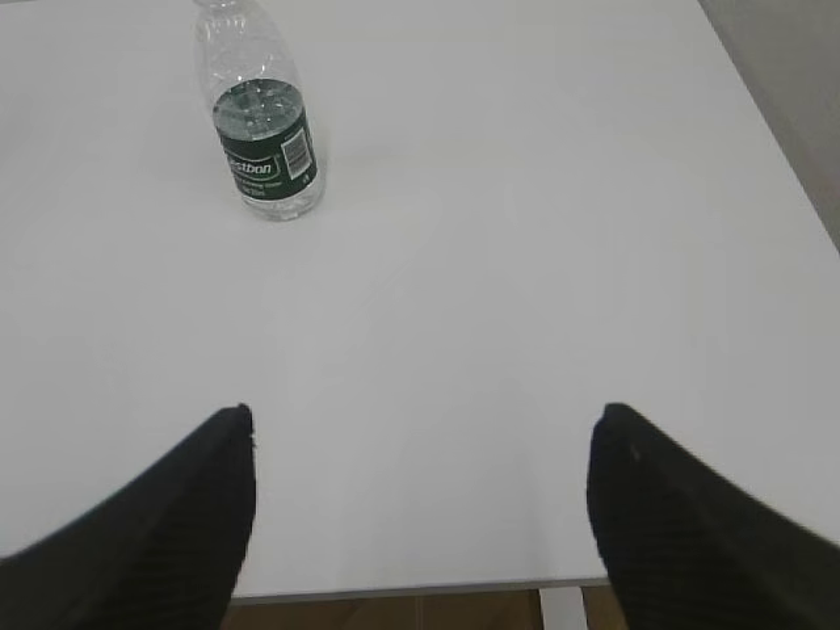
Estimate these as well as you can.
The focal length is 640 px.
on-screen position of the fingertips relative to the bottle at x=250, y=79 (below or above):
below
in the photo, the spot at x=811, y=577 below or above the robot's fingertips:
below
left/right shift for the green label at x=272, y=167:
9 centimetres left
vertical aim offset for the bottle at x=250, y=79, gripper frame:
3 centimetres up
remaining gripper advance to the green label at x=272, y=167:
32 centimetres
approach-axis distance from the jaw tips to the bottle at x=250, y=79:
30 centimetres
